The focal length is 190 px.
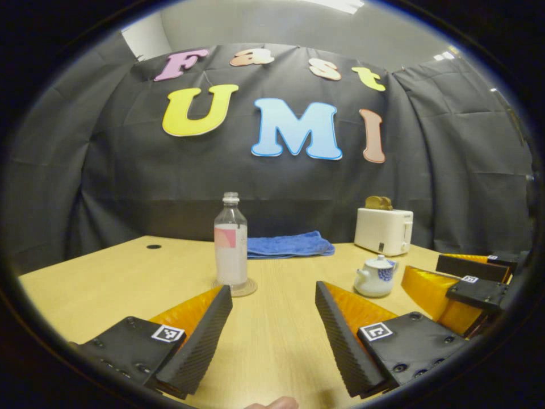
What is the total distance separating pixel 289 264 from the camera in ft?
1.64

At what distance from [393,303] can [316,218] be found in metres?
0.53

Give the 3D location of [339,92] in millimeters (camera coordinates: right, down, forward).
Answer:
(360, -679, 741)

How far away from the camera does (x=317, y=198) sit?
28.82 inches

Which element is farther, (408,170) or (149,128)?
(408,170)

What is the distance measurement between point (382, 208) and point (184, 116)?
941 mm

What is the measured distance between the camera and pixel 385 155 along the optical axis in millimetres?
767

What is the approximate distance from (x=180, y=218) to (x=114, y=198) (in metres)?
0.39

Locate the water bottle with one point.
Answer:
(231, 242)

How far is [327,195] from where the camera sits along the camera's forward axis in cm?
73.6

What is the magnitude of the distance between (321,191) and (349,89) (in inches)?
27.71

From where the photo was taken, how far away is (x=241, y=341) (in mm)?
173

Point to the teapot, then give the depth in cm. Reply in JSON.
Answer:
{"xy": [374, 276], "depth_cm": 27.8}

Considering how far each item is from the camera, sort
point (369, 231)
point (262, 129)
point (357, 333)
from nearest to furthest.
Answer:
point (357, 333), point (369, 231), point (262, 129)

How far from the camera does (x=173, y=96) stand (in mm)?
664

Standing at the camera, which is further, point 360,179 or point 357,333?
point 360,179

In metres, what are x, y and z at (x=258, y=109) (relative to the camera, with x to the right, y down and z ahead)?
(-0.063, -0.488, 0.713)

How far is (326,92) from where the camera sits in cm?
73.4

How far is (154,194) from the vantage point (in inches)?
26.13
